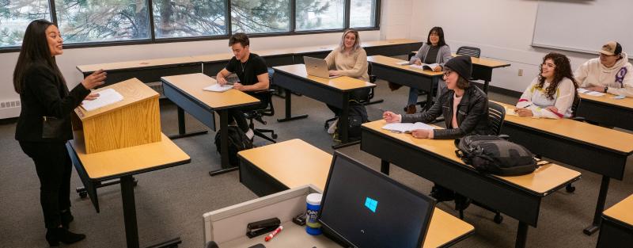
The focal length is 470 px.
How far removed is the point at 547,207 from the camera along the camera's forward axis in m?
3.77

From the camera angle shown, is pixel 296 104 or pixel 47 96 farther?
pixel 296 104

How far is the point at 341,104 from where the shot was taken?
4863mm

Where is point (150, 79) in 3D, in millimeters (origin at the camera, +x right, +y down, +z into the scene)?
(-2079, -556, 5926)

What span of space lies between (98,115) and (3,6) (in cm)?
386

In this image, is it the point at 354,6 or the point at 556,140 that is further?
the point at 354,6

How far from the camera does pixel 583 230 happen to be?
3422 mm

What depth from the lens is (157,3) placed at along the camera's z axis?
6367mm

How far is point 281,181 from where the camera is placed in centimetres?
249

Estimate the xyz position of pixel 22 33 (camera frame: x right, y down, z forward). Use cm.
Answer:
(-350, -107, 562)

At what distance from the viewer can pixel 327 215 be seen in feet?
6.21

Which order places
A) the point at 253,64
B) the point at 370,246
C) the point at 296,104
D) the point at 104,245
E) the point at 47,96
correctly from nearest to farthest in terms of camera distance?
the point at 370,246 < the point at 47,96 < the point at 104,245 < the point at 253,64 < the point at 296,104

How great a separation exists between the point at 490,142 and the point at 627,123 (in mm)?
2466

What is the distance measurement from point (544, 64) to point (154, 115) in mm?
3118

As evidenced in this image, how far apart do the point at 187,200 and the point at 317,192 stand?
6.68ft

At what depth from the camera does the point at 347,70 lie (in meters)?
5.39

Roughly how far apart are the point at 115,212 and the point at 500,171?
8.94 ft

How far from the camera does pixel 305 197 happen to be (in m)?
2.10

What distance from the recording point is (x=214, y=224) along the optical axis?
1.84 m

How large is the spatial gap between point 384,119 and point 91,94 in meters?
2.04

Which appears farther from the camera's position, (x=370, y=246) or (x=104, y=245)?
(x=104, y=245)

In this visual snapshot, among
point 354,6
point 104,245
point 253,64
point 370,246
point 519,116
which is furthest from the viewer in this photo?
point 354,6

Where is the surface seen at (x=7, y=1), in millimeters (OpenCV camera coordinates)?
(-3569, -1417, 5457)
